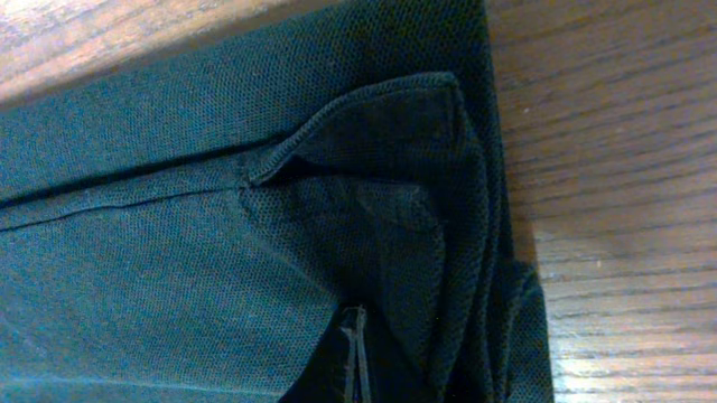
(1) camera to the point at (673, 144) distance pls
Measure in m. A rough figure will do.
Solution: 0.07 m
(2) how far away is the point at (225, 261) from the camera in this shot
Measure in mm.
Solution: 103 mm
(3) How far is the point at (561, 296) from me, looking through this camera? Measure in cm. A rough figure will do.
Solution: 9 cm
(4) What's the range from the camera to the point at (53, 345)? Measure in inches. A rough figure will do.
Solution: 5 in
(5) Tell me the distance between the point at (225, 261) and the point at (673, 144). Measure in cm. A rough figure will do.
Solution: 11 cm
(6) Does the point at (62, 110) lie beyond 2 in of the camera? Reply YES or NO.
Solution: YES
